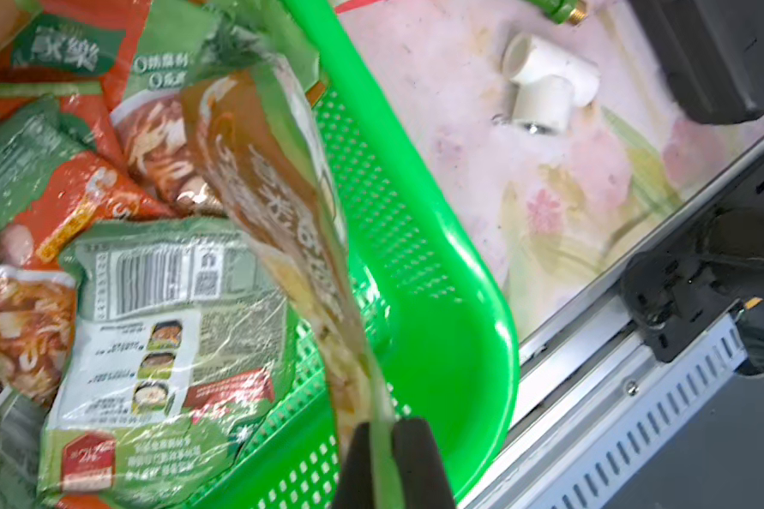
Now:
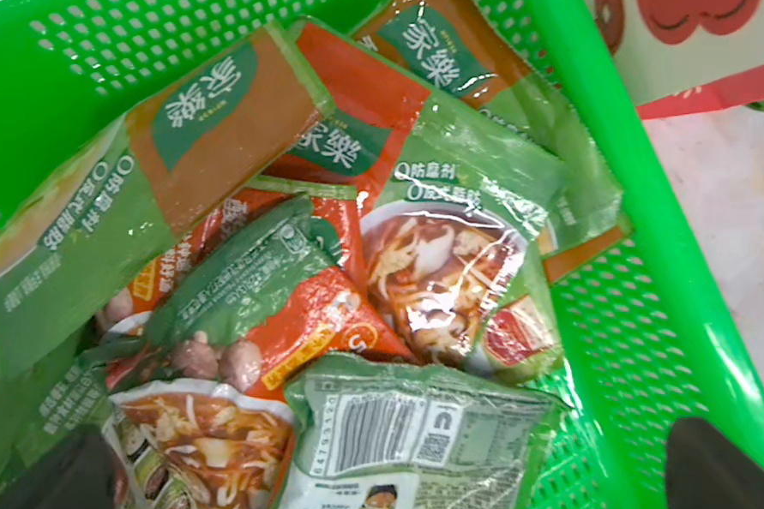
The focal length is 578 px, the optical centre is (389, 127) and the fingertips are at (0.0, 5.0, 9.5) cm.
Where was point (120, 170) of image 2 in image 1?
out of view
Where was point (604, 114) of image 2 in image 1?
out of view
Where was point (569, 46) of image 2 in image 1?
out of view
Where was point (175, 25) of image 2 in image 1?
out of view
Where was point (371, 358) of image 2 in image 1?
[135, 220]
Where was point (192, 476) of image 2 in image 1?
out of view
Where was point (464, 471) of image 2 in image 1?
[237, 298]
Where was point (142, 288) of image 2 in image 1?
out of view
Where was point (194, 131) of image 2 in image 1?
out of view
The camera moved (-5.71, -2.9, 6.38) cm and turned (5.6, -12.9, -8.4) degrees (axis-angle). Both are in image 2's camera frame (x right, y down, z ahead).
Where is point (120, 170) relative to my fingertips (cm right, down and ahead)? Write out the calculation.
Same point in image 1: out of view, so can't triangulate
Depth by eye ≈ 19.0 cm
Right of the camera = (x − centre x) × depth / focal length = (120 − 389) × 19.0 / 578 = -8.8 cm
Down from the camera = (y − centre y) × depth / focal length = (170 − 127) × 19.0 / 578 = 1.4 cm
From the fingertips = (right, down, depth) − fingertips = (-8.8, 1.4, 19.0) − (0.0, 5.0, 9.5) = (-8.8, -3.6, 9.5) cm
Between the fingers? no
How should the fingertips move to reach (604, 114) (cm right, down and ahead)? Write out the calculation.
Same point in image 1: out of view, so can't triangulate
Depth by eye ≈ 22.1 cm
Right of the camera = (x − centre x) × depth / focal length = (604 − 389) × 22.1 / 578 = 8.2 cm
Down from the camera = (y − centre y) × depth / focal length = (114 − 127) × 22.1 / 578 = -0.5 cm
From the fingertips = (right, down, depth) − fingertips = (8.2, -0.5, 22.1) − (0.0, 5.0, 9.5) = (8.2, -5.5, 12.6) cm
Between the fingers? no
